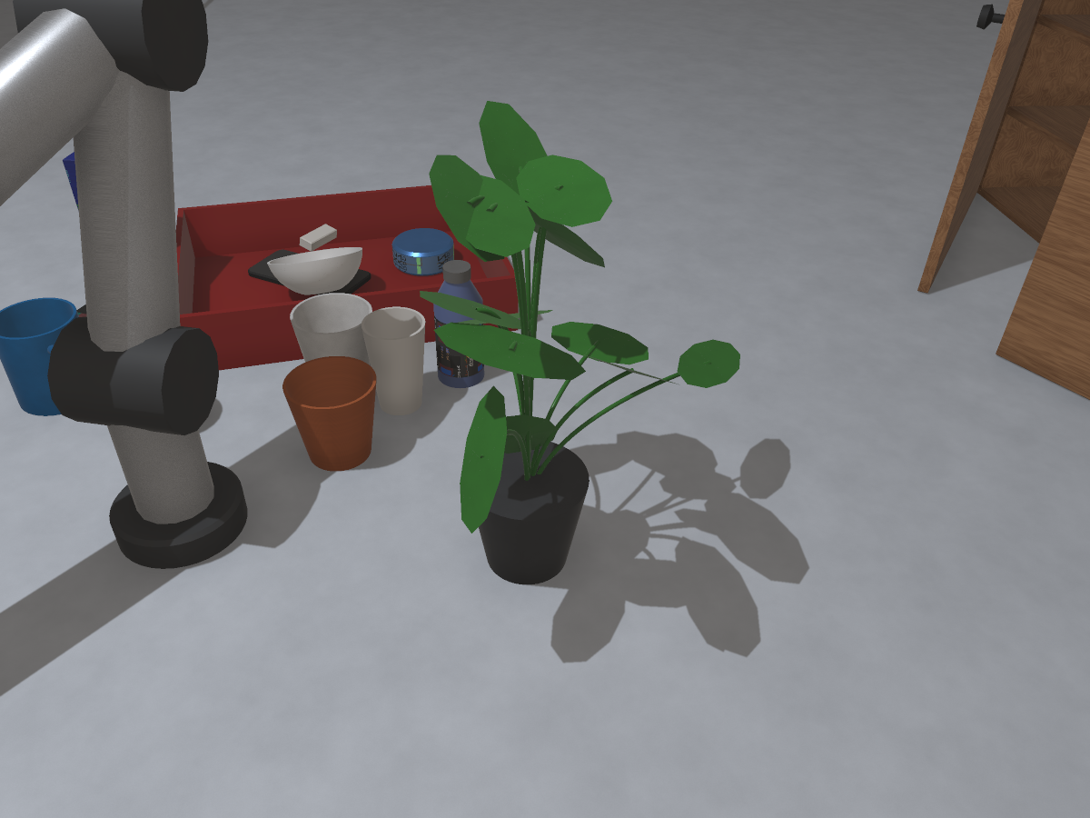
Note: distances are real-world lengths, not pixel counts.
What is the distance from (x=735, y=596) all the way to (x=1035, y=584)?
274mm

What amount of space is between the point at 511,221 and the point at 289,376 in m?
0.438

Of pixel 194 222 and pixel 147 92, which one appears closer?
pixel 147 92

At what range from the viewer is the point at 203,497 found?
77.9 centimetres

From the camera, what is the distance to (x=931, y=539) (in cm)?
82.6

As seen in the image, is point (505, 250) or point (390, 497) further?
point (390, 497)

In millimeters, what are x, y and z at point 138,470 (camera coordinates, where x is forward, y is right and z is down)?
(732, -340, 51)

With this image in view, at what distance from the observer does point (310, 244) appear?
1167mm

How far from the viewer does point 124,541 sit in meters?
0.759

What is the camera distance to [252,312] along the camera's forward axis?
38.90 inches

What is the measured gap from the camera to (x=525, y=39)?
7.248ft

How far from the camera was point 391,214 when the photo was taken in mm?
1278

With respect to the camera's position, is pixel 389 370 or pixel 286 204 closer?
pixel 389 370

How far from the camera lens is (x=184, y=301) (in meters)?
1.065

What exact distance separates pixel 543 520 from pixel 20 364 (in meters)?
0.592

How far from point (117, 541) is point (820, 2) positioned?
8.468 ft

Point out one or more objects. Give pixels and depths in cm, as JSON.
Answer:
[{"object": "block", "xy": [318, 237], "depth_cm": 117.6}]

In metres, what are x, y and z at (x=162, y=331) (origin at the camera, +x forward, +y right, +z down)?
(0.685, -0.300, -0.061)
